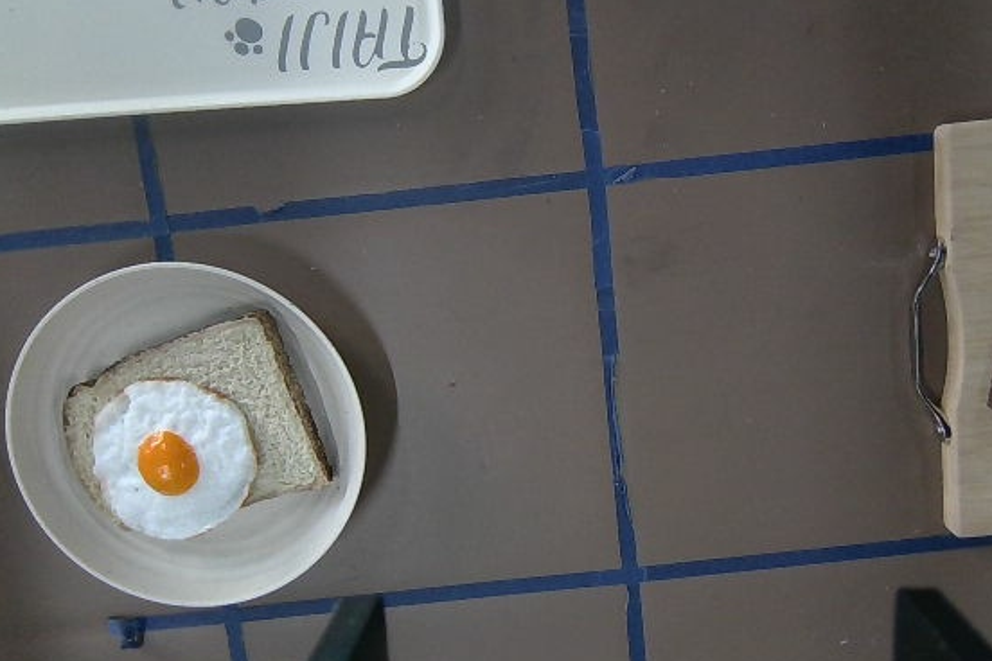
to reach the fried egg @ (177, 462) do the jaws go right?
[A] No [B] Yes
A
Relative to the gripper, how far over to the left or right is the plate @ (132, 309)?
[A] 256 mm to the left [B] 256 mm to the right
A
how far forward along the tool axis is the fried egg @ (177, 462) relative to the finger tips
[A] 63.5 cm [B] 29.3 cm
B
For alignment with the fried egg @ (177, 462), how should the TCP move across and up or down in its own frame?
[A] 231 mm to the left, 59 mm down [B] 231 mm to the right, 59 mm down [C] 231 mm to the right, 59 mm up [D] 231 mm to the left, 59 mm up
A
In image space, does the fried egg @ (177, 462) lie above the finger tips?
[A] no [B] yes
B
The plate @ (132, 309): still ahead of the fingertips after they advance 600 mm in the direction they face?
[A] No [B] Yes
A
